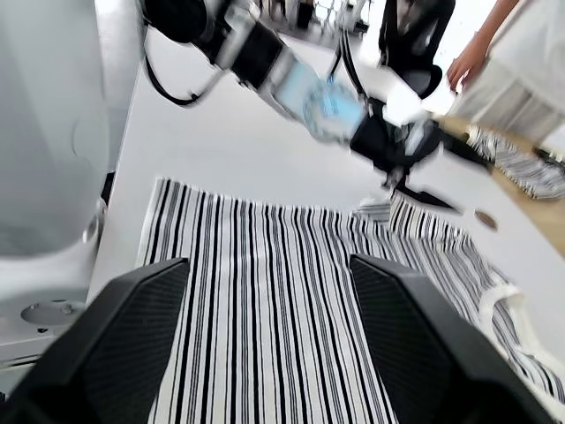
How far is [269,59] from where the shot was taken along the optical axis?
0.895 ft

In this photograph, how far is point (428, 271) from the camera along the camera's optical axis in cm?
33.8

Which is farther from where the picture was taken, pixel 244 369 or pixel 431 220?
pixel 431 220

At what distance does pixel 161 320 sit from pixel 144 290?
0.047 ft

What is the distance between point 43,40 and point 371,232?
0.339m

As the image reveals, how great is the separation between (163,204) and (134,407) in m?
0.249

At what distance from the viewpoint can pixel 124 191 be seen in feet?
0.930

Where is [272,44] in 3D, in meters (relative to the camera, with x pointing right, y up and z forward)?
(-0.008, 0.188, 0.270)

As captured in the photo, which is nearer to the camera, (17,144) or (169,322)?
(169,322)

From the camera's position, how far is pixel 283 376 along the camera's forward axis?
209 millimetres

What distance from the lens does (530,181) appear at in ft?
2.058

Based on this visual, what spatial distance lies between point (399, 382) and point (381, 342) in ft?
0.038

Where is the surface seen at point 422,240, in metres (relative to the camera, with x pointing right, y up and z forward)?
(0.195, -0.013, 0.370)

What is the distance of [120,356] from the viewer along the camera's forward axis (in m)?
0.061

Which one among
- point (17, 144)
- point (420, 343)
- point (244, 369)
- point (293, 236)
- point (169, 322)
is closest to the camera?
point (420, 343)

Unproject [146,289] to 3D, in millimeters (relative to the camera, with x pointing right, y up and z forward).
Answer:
(-36, -15, 72)

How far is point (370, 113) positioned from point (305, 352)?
0.813 ft

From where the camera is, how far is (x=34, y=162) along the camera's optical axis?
0.497 ft

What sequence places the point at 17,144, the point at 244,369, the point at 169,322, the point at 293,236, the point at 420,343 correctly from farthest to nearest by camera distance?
the point at 293,236
the point at 244,369
the point at 17,144
the point at 169,322
the point at 420,343

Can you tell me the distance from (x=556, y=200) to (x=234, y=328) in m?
0.820

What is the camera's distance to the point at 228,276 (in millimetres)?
253

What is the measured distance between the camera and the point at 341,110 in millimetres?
285

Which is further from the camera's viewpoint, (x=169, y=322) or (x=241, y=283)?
(x=241, y=283)
